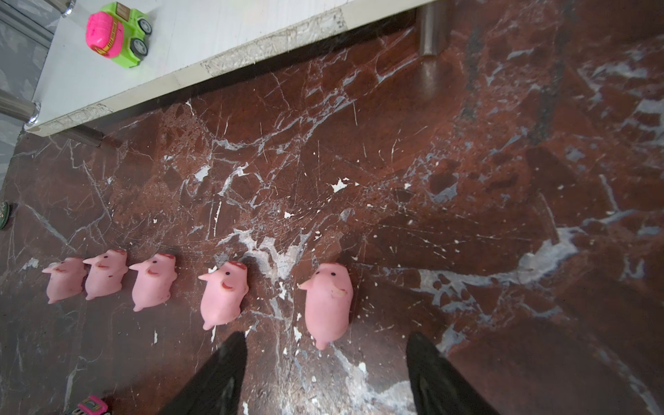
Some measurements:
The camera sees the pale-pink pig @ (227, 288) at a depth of 17.7 cm.
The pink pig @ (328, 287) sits 14.9 cm from the camera.
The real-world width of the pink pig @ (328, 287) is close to 3.1 cm.
